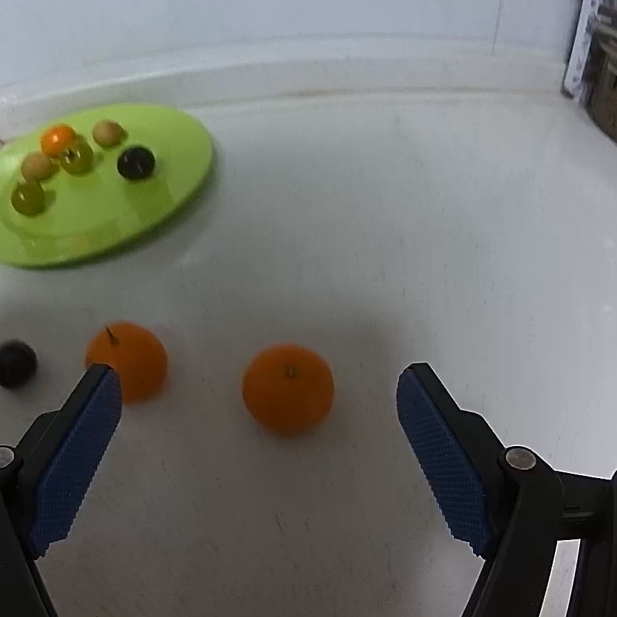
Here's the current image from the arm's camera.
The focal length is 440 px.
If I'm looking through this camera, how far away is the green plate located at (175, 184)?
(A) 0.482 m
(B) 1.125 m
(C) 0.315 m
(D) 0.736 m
C
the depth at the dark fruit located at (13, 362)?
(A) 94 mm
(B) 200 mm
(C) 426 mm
B
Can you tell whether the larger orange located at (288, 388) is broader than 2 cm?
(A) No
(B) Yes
B
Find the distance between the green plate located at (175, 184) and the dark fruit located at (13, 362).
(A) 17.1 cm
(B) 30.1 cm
A
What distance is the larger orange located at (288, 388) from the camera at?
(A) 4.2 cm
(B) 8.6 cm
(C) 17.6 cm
C
